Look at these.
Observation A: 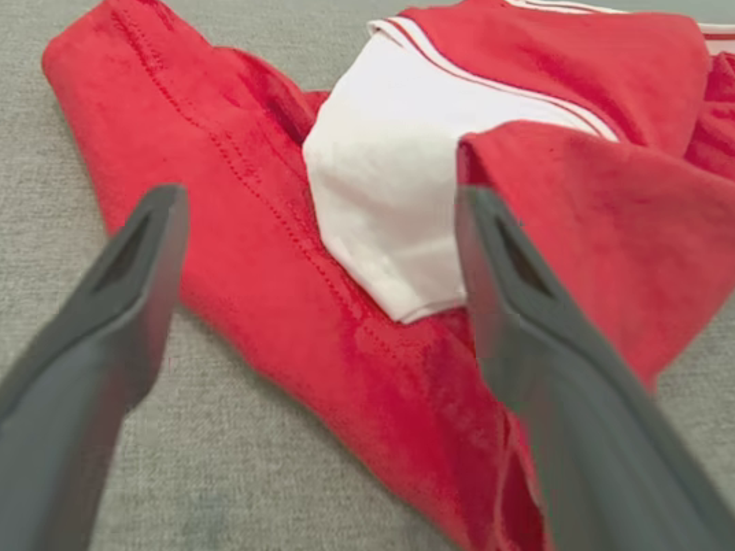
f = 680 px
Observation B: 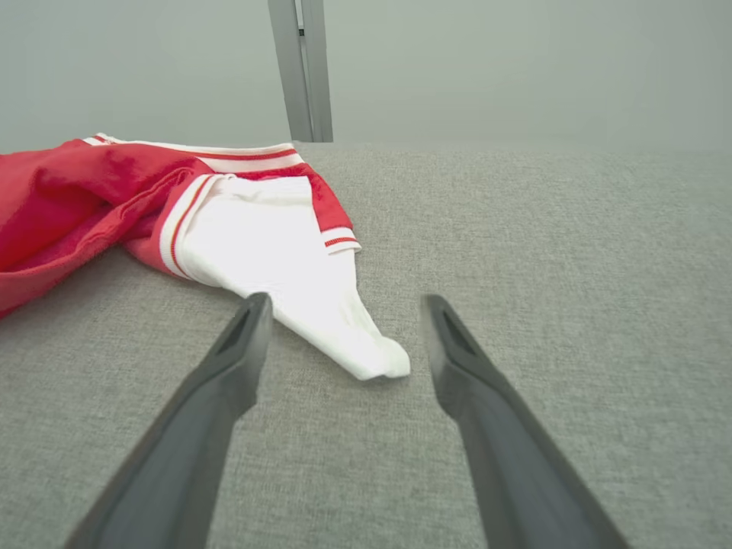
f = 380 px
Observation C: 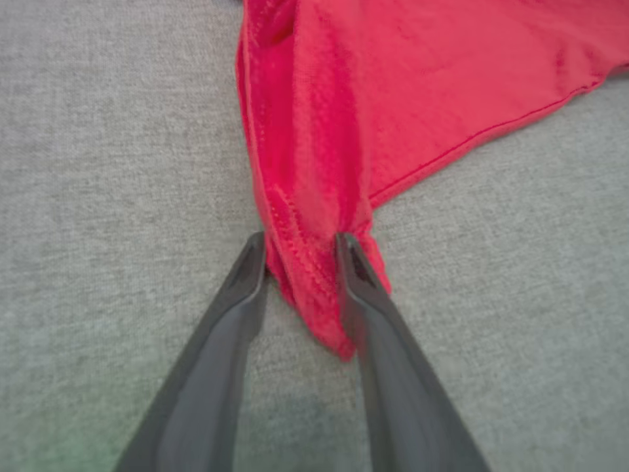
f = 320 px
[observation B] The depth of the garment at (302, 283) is seventeen centimetres.
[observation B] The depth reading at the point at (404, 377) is sixteen centimetres.
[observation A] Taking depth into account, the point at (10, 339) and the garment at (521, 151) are fourteen centimetres apart.
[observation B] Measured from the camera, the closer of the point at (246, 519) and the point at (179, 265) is the point at (246, 519).
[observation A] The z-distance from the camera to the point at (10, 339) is eighteen centimetres.
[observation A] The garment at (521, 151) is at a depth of fourteen centimetres.
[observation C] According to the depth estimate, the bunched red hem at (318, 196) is ten centimetres from the camera.
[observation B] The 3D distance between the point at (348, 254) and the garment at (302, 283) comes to four centimetres.
